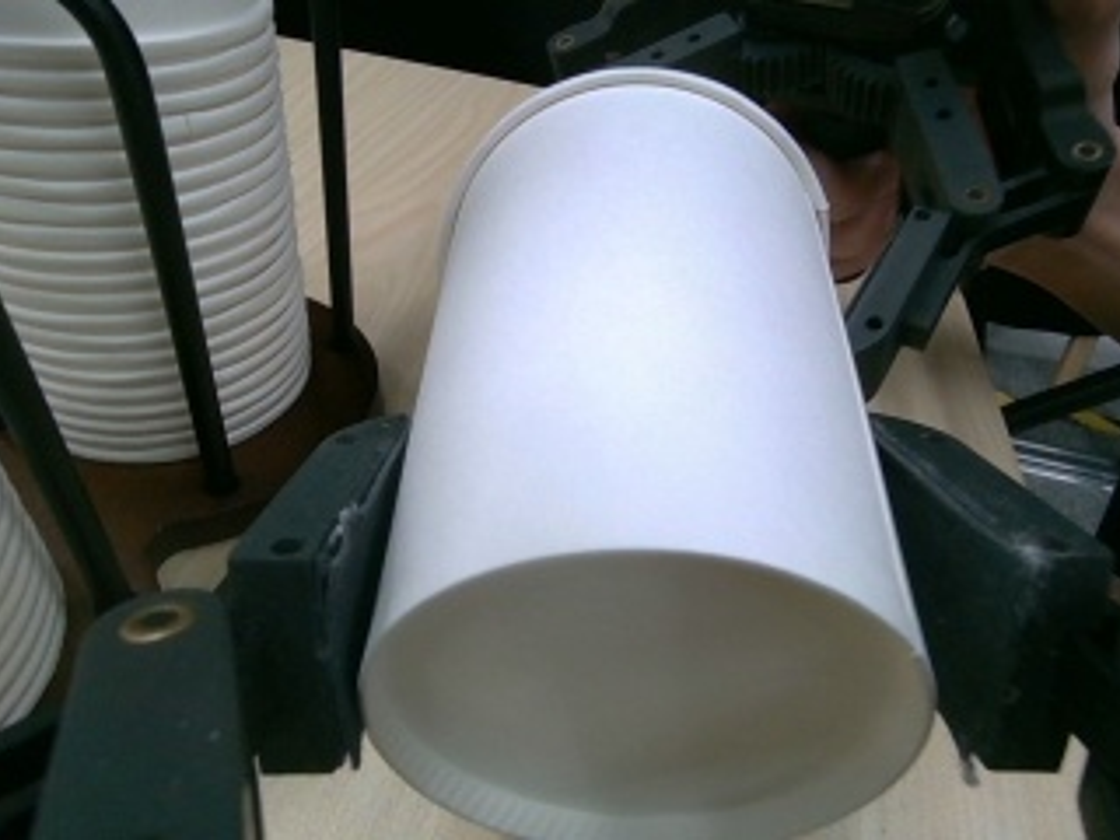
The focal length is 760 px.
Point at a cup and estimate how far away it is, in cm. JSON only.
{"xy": [642, 400], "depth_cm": 6.7}
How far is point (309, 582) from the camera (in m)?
0.066
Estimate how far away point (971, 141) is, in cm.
15.2
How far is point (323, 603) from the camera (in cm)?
6.7
